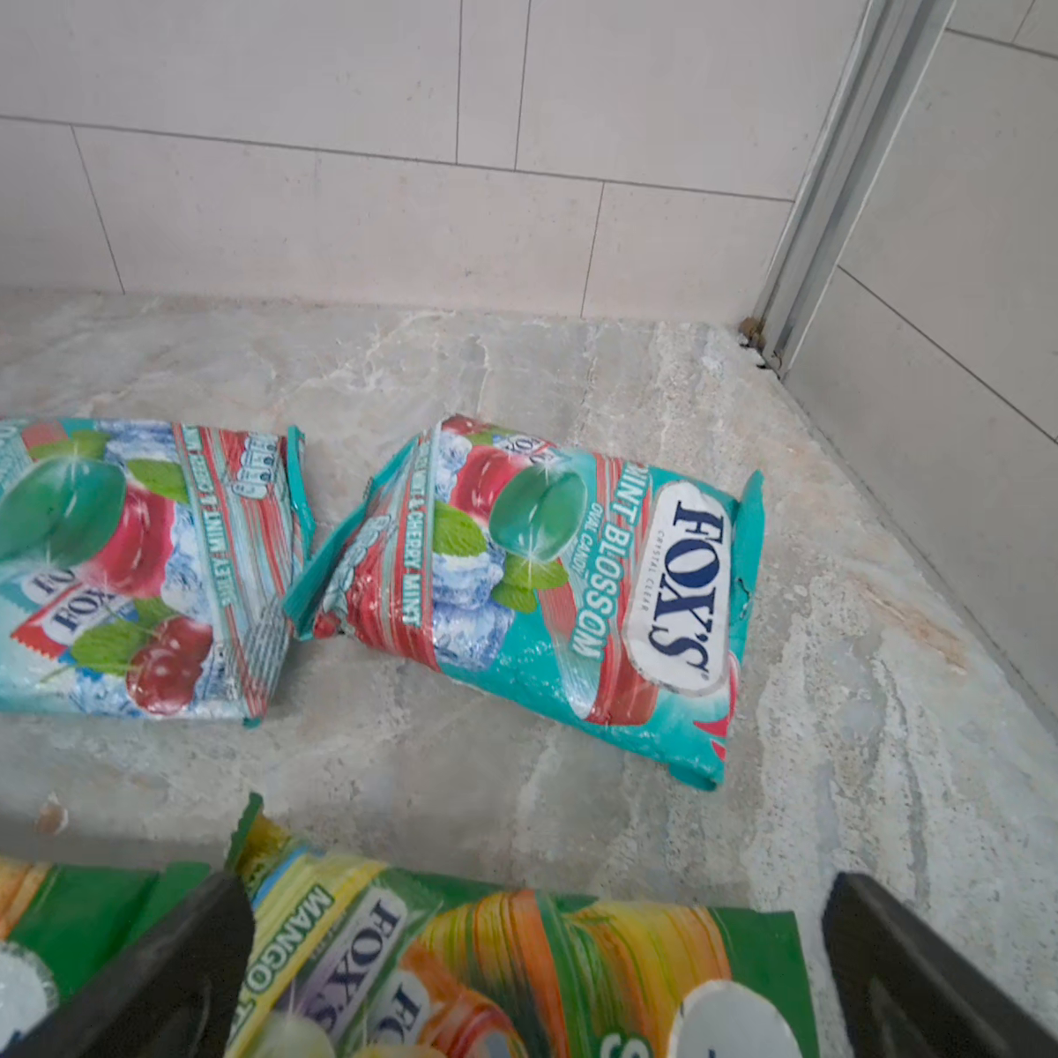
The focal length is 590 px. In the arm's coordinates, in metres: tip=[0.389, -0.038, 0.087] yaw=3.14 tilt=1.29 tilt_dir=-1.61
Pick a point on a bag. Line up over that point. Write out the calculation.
Bag: pixel (24, 563)
Going straight down, the gripper lands at: (500, 992)
Error right in the image ~ -0.146 m
Error up in the image ~ 0.099 m
Image right, in the arm's axes = (cos(yaw), sin(yaw)) = (cos(3.14), sin(3.14)) = (-1.000, 0.002)
Image up, in the arm's axes = (-sin(yaw), cos(yaw)) = (-0.002, -1.000)
Move = error right * image right + error up * image up = -0.146 * (-1.000, 0.002) + 0.099 * (-0.002, -1.000) = (0.146, -0.099) m
Target = tip + move = (0.389, -0.038) + (0.146, -0.099) = (0.535, -0.137) m
Length of the move = sqrt(0.146**2 + (-0.099)**2) = 0.176 m
Lined up before moving (within 0.02 m)? 0.176 >= 0.02, so no
